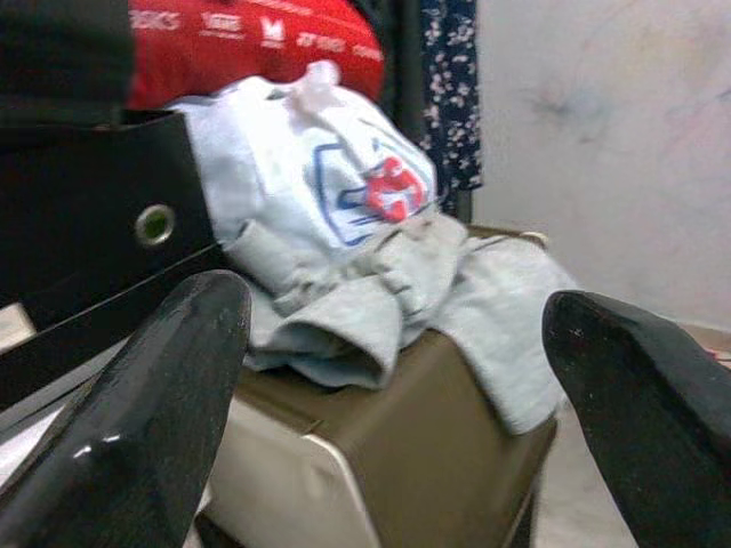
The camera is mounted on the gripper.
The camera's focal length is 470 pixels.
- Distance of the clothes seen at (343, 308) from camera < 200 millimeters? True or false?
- false
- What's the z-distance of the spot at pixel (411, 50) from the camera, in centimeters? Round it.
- 101 centimeters
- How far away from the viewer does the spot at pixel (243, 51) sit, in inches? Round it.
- 18 inches
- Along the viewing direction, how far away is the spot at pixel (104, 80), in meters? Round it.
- 0.23 meters
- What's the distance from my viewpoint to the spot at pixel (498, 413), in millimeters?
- 408 millimeters
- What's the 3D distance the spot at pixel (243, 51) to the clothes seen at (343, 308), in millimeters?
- 302 millimeters
